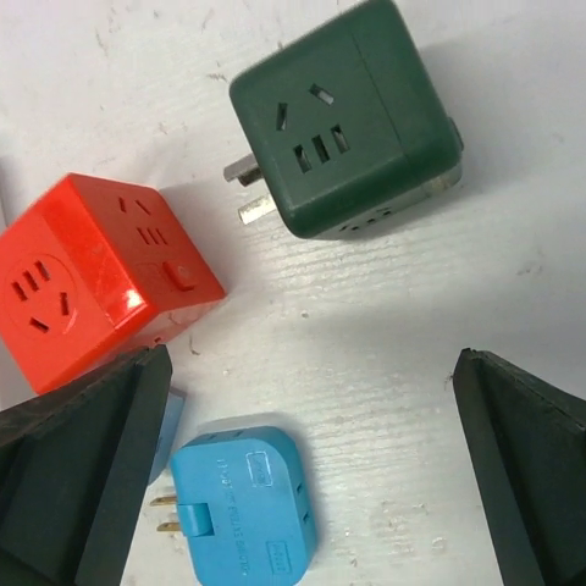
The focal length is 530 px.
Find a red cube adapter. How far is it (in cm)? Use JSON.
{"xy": [93, 277], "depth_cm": 17.8}
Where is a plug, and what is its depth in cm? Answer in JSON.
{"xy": [247, 525], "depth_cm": 21.8}
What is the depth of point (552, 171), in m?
0.19
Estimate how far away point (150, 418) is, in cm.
13.6
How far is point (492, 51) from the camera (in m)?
0.20
